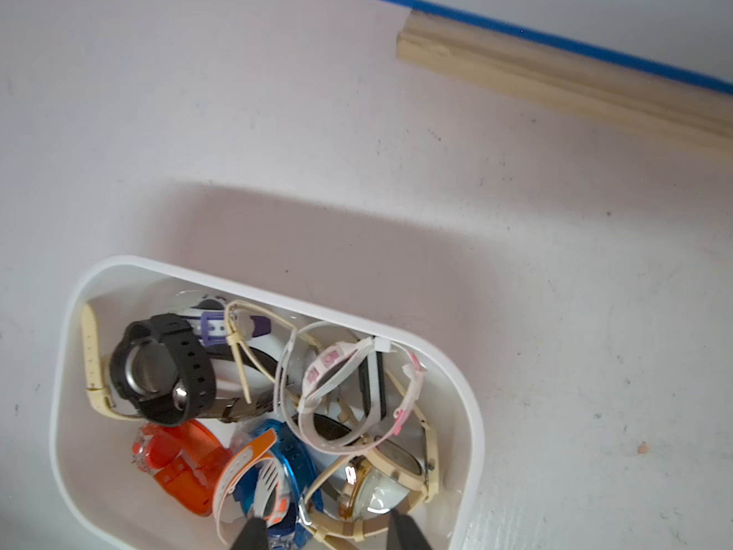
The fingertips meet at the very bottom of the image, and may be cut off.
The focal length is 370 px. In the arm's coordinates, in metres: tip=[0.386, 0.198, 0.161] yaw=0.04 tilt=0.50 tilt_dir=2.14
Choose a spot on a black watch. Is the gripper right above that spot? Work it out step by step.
Black watch: at (160, 361)
Going straight down, the gripper lands at: (388, 427)
Error right in the picture ≈ -0.149 m
Error up in the picture ≈ 0.023 m
Picture right, in the arm's axes = (cos(yaw), sin(yaw)) = (cos(0.04), sin(0.04)) = (0.999, 0.040)
Picture up, in the arm's axes = (-sin(yaw), cos(yaw)) = (-0.040, 0.999)
Move = error right * picture right + error up * picture up = -0.149 * (0.999, 0.040) + 0.023 * (-0.040, 0.999) = (-0.150, 0.017) m
Target = tip + move = (0.386, 0.198) + (-0.150, 0.017) = (0.236, 0.215) m
Distance to move = sqrt((-0.150)^2 + 0.017^2) = 0.151 m
Lined up (within 0.02 m)? 0.151 >= 0.02, so no
